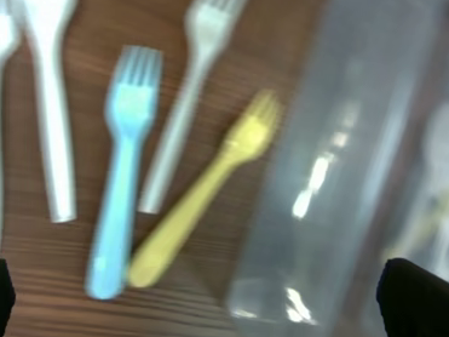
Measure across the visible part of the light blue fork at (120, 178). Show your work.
Actual span ≈ 15.7 cm
Edges: (104, 298), (139, 47)
Span in the image = sqrt((139 - 104)^2 + (298 - 47)^2) = 253 px
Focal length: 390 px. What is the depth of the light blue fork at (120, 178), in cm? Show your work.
Depth = focal length * actual span / span in the image = 390 * 15.7 / 253 = 24.2 cm
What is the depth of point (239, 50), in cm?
26.3
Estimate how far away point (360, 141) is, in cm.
31.9
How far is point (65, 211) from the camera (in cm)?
23.1
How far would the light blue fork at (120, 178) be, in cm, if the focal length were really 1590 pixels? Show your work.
Depth = focal length * actual span / span in the image = 1590 * 15.7 / 253 = 98.7 cm
